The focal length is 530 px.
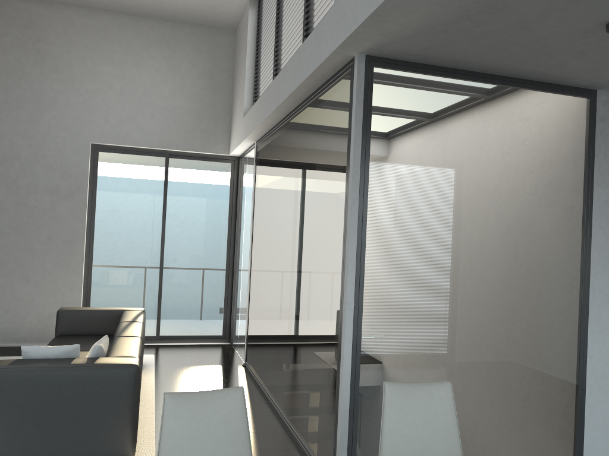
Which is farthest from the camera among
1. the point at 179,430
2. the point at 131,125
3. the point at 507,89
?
the point at 131,125

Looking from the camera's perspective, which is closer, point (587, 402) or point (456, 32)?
point (456, 32)

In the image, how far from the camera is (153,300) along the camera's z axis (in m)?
7.33

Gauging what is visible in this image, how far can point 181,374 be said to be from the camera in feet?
18.9

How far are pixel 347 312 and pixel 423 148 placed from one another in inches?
44.7

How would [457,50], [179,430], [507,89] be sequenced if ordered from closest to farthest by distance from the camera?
[179,430] < [457,50] < [507,89]

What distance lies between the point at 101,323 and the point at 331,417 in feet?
11.3

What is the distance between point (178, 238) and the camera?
24.5 feet

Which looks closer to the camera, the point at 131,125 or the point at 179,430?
the point at 179,430

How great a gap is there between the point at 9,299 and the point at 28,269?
0.44 meters

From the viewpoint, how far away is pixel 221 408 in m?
2.02

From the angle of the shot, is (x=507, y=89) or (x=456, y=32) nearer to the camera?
(x=456, y=32)

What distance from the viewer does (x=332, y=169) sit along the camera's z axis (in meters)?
3.57

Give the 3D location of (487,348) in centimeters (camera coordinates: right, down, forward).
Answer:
(120, 79, 345)

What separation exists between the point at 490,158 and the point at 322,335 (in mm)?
1627

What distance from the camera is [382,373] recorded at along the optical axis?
3.24 m

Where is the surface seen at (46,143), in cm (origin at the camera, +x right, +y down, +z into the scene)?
(-336, -111, 688)

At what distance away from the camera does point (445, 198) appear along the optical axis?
3.37m

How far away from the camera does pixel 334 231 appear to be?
346 centimetres

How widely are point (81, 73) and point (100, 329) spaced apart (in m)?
3.46

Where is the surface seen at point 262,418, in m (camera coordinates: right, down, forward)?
(-0.36, 1.64, 4.52)

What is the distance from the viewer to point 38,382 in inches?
132

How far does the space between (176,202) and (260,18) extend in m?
2.75
